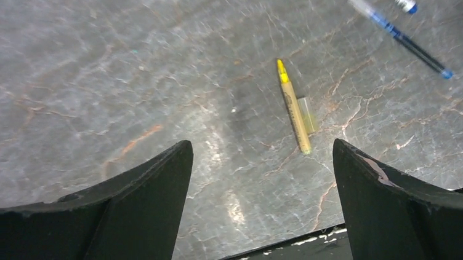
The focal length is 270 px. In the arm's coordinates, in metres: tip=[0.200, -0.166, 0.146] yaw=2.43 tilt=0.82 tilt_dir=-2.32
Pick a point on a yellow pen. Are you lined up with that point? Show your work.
Yellow pen: pixel (296, 118)
Where the gripper would land if lowered vertically: (257, 121)
Gap right in the image ≈ 0.041 m
Gap up in the image ≈ 0.004 m
Image right, in the arm's axes = (cos(yaw), sin(yaw)) = (cos(2.43), sin(2.43)) = (-0.757, 0.653)
Image up, in the arm's axes = (-sin(yaw), cos(yaw)) = (-0.653, -0.757)
Move = gap right · image right + gap up · image up = 0.041 · (-0.757, 0.653) + 0.004 · (-0.653, -0.757) = (-0.034, 0.024) m
Target = tip + move = (0.200, -0.166) + (-0.034, 0.024) = (0.166, -0.142) m
Distance to move = √((-0.034)² + 0.024²) = 0.042 m
Lined up (within 0.02 m)? 0.042 ≥ 0.02, so no
